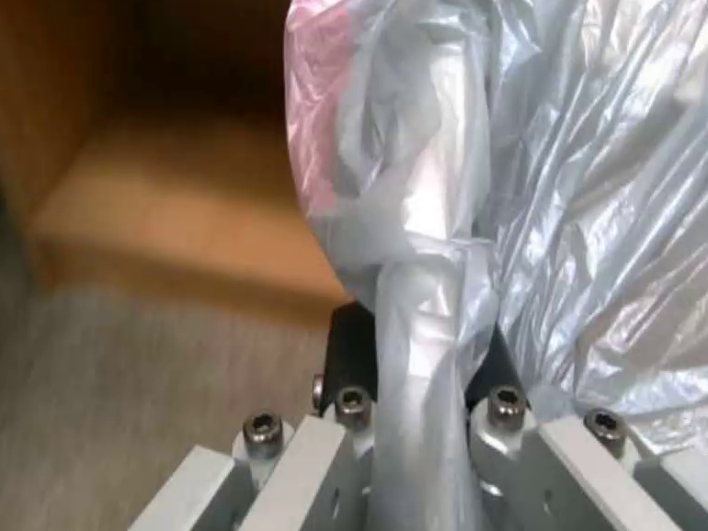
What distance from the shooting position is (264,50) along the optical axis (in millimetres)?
606

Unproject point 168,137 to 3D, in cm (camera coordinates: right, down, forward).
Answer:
(-20.7, -10.7, 50.5)

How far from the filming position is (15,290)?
0.44 metres

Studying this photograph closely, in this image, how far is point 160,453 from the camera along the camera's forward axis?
38.3 cm

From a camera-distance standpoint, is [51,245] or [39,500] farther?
[51,245]

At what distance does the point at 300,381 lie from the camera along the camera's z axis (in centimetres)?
44.0

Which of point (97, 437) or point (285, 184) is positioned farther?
point (285, 184)

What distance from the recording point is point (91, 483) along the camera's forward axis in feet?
1.18

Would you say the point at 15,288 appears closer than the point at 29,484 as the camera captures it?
No

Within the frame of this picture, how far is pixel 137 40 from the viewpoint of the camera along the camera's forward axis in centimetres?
56.6

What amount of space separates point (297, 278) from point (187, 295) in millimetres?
112

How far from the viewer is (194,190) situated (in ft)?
1.53

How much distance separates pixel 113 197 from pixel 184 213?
0.07 m

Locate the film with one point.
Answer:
[565, 169]

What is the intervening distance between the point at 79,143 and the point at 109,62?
8.7 centimetres

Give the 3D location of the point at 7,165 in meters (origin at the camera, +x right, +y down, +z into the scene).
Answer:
(-0.289, -0.062, 0.376)

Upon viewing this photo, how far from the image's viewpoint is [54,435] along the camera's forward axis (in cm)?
37.7

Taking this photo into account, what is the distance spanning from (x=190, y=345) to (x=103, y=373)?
7.8 centimetres
